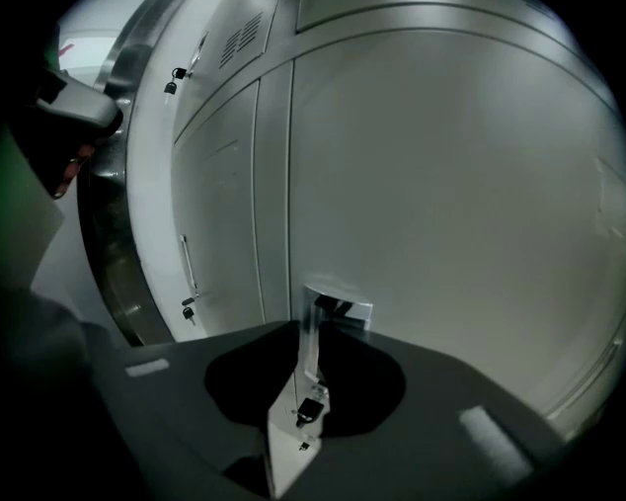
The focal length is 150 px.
Q1. How far does the camera sit from the locker door at (308, 343), in millimeters? Leave out the unit.
A1. 111

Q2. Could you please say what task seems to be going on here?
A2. The gripper seems to be reaching for a handle or key on a metal cabinet, perhaps to open it.

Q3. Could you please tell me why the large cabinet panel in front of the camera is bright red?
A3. The large cabinet panel is actually grey, not bright red.

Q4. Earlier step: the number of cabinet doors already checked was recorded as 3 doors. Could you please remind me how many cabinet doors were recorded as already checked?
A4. It was recorded that 3 doors had already been checked.

Q5. Of point (244, 133) and point (337, 183), which lies nearer to the camera?
A5. point (337, 183)

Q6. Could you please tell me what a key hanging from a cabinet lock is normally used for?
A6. Locking and unlocking the cabinet

Q7. The spot at (338, 306) closer than point (312, 208)? Yes or no?
A7. No

